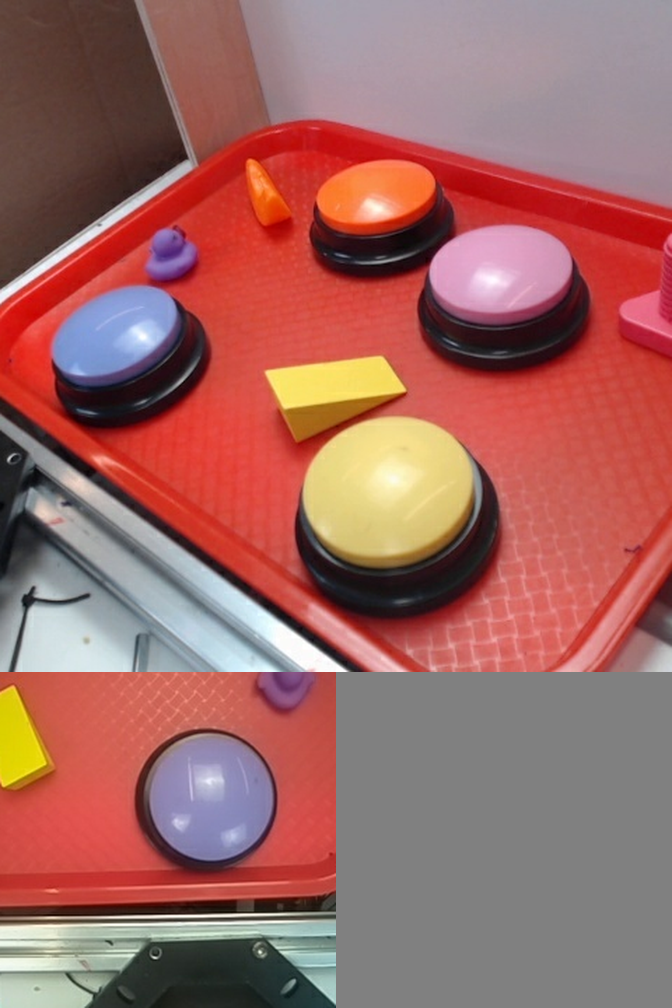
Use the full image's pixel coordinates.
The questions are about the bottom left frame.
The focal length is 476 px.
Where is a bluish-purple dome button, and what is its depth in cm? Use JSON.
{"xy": [207, 797], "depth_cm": 26.7}
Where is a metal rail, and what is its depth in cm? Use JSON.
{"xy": [69, 932], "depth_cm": 28.8}
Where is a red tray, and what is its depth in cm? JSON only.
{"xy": [112, 864], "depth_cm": 29.6}
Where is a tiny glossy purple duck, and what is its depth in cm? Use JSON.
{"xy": [283, 681], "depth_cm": 28.3}
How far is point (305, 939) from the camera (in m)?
0.289
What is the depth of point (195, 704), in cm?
30.1
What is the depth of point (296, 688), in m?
0.287
